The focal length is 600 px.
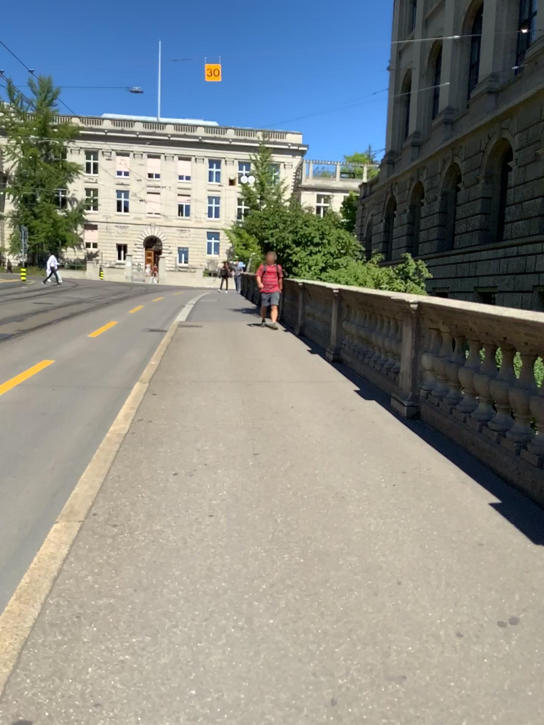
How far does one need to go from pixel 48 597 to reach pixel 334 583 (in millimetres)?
1195

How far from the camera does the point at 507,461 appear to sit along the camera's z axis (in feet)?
12.5

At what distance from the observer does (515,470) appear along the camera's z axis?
3.68 m

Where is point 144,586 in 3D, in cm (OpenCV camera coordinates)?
(-55, 96, 255)

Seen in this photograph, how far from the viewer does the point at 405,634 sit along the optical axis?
2.25 metres

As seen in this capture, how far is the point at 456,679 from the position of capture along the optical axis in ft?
6.60

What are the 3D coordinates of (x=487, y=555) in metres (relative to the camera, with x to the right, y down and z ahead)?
(1.01, 0.92, 2.84)

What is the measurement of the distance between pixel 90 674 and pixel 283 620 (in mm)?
727

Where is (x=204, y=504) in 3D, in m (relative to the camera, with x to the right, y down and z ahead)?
(-0.39, 0.81, 3.38)

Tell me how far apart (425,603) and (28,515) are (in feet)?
7.19

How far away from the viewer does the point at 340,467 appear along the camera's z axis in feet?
13.2

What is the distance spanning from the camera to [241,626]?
2293mm

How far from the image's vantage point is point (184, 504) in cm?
336

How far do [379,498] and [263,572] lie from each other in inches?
41.8

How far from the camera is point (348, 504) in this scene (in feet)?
11.3

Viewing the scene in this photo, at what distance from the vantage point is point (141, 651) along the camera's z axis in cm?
213
